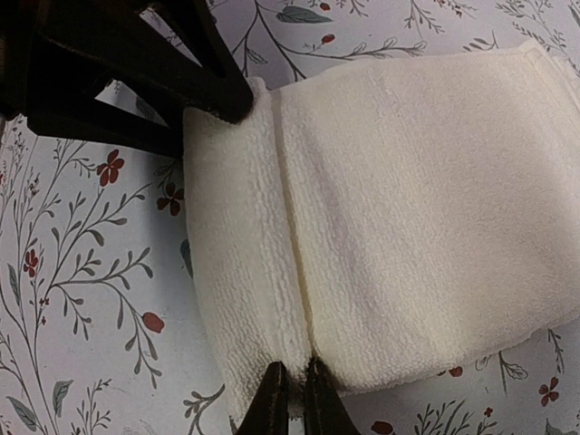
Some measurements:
[INFO] point <291, 316> depth from viewpoint: 9.0 centimeters
[INFO] depth to point <517, 412>: 8.4 centimeters
[INFO] estimated depth of point <194, 213>: 11.1 centimeters
